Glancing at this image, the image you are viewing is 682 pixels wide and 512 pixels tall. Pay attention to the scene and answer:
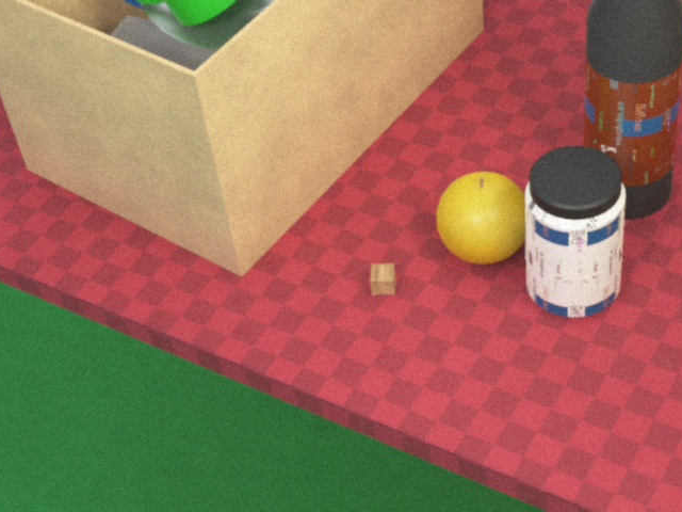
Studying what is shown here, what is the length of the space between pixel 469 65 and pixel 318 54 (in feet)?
0.785

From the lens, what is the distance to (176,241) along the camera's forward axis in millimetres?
1228

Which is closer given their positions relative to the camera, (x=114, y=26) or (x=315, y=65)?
(x=315, y=65)

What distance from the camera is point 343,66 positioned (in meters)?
1.201

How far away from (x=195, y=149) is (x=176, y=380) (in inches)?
49.67

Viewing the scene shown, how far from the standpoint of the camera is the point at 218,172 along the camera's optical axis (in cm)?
111.0

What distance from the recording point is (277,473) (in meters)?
2.178

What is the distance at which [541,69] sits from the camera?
1.338 metres

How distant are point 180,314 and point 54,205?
0.622 feet

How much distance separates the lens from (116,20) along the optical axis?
133.3 centimetres

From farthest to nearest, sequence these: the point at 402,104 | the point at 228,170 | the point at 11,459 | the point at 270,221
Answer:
the point at 11,459 → the point at 402,104 → the point at 270,221 → the point at 228,170

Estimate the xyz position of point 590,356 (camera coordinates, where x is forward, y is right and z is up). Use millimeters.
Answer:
(1100, 195, -78)

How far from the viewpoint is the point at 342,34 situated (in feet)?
3.872

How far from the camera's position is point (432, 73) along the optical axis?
133.5 cm

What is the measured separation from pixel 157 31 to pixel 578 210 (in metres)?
0.455

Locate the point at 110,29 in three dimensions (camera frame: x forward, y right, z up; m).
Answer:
(1.331, -0.217, 0.213)

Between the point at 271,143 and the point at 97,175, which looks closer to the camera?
the point at 271,143
